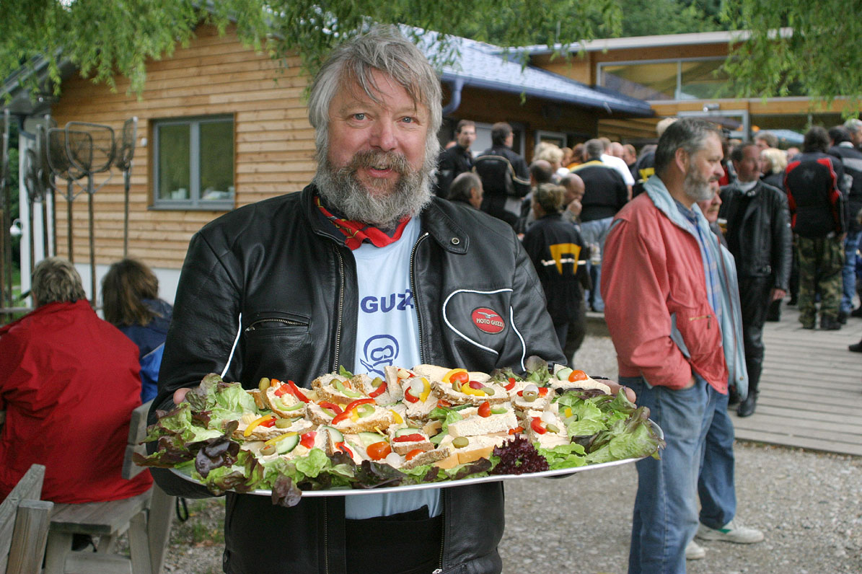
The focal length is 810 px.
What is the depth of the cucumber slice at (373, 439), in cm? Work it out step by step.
Edges: (362, 444), (384, 436)
Real size ≈ 5.6 cm
Apparent size = √((384 − 362)² + (444 − 436)²) = 23 px
Depth = focal length × real size / apparent size = 810 × 5.6 / 23 = 197.2 cm
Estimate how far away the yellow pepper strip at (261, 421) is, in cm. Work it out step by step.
Edges: (244, 431), (275, 418)
Real size ≈ 8.2 cm
Apparent size = √((275 − 244)² + (431 − 418)²) = 34 px
Depth = focal length × real size / apparent size = 810 × 8.2 / 34 = 195.4 cm
